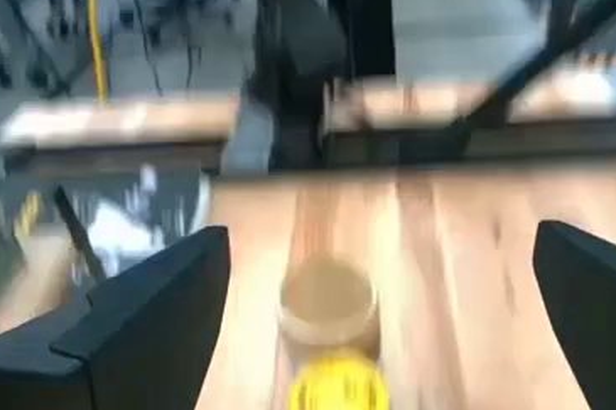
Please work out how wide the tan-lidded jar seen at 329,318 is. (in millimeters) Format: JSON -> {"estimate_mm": 53}
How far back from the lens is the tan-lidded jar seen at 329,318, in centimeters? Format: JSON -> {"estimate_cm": 29.2}
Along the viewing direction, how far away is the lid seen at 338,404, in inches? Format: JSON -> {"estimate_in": 10.0}
